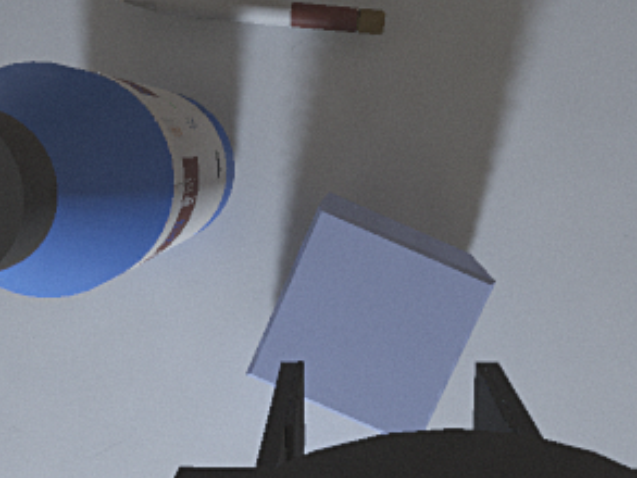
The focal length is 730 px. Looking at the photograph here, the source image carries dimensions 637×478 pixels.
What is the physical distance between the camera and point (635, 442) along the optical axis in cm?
25.0

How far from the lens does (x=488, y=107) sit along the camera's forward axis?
238 millimetres

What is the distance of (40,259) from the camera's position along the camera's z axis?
0.140 meters

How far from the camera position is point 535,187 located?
0.790 feet

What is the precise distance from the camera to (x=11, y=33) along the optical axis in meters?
0.246

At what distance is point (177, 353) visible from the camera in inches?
10.10

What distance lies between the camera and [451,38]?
23.6 centimetres

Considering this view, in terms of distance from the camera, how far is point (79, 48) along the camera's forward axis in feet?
0.803

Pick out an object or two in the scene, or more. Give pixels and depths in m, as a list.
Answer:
- block (372, 318): 0.197 m
- bottle (35, 183): 0.123 m
- pen (259, 11): 0.232 m
